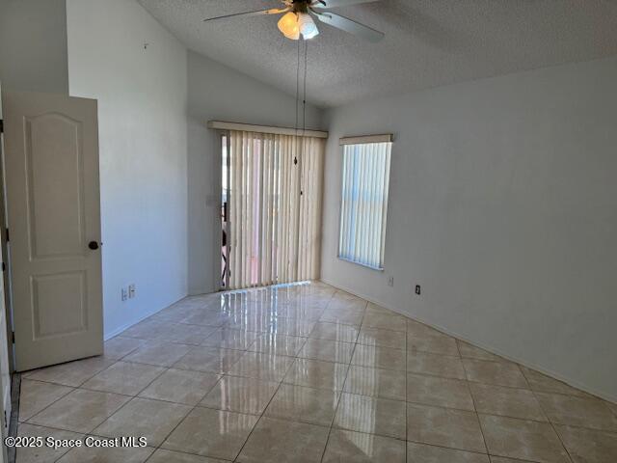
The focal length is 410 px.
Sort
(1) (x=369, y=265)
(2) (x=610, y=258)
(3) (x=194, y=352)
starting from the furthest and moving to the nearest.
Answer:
(1) (x=369, y=265) > (3) (x=194, y=352) > (2) (x=610, y=258)

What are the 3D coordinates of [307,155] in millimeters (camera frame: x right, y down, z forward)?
(-20, -1036, 5625)

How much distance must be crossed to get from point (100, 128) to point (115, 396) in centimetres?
216

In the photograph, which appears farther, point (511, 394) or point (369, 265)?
point (369, 265)

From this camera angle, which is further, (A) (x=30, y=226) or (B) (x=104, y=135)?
(B) (x=104, y=135)

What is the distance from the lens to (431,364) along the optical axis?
11.1 feet

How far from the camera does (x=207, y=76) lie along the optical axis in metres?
4.89

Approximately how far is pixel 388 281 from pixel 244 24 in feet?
10.0

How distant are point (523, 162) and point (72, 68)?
362cm

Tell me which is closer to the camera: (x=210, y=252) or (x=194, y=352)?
(x=194, y=352)

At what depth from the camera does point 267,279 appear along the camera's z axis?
553 cm

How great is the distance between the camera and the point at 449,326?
405 centimetres

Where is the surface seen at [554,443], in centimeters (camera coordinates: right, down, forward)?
(145, 124, 241)

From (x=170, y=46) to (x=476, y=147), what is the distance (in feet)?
10.9

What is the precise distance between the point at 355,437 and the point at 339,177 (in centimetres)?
359

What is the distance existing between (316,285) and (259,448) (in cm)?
350

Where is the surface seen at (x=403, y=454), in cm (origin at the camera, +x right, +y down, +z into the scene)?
(53, 123, 227)

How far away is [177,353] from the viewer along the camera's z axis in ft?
11.3

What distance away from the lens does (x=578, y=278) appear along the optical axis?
3004 millimetres

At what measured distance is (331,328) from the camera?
415cm

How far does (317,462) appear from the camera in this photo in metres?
2.19

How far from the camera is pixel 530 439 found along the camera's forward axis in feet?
7.99

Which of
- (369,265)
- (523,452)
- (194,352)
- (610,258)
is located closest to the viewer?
(523,452)
